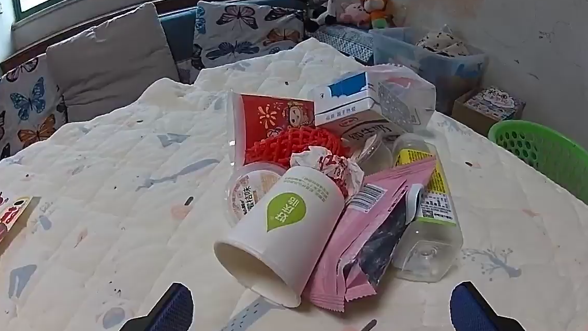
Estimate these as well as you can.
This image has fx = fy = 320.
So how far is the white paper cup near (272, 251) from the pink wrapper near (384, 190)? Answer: About 10.8cm.
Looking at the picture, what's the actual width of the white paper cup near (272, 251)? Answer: About 5.4cm, judging by the image.
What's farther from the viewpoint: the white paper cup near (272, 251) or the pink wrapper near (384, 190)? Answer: The pink wrapper is the farther one.
